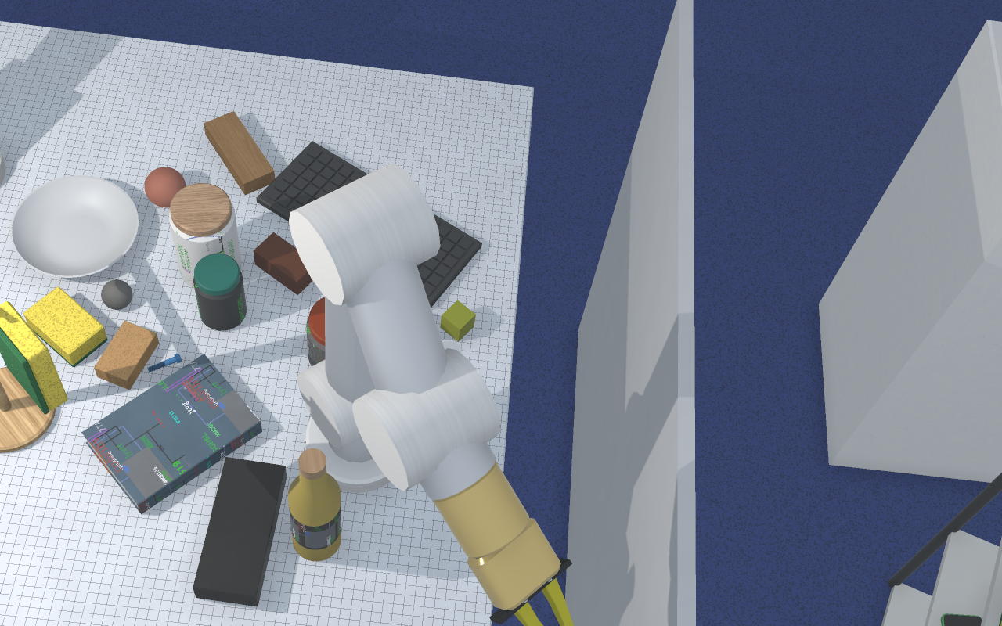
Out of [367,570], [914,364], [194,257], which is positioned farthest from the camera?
[914,364]

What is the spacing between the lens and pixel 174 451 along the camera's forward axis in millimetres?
1616

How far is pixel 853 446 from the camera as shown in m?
2.48

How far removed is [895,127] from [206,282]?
1924 millimetres

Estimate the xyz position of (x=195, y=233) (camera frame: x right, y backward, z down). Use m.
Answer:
(-0.390, -1.654, -0.101)

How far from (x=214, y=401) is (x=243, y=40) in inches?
59.81

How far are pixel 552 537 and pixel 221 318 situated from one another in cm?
94.0

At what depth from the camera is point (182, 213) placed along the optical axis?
1.66 metres

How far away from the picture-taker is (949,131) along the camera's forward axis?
6.956 feet

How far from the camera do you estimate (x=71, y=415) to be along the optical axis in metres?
1.66

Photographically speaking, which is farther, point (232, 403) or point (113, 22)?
point (113, 22)

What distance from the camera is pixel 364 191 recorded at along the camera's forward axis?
4.001 feet

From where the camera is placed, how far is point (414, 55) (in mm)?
2994

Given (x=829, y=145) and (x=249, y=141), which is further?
(x=829, y=145)

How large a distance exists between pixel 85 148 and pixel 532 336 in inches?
41.37

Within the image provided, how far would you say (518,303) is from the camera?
2.68 m

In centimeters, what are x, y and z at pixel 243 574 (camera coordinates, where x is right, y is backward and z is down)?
(-30.4, -153.7, 31.0)
